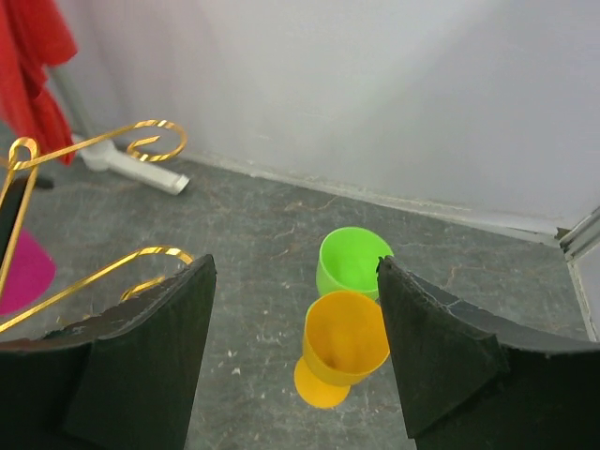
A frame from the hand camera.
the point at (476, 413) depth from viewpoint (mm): 70
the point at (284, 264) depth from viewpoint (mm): 577
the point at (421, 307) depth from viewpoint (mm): 98
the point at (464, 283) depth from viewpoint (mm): 589
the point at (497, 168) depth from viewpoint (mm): 592
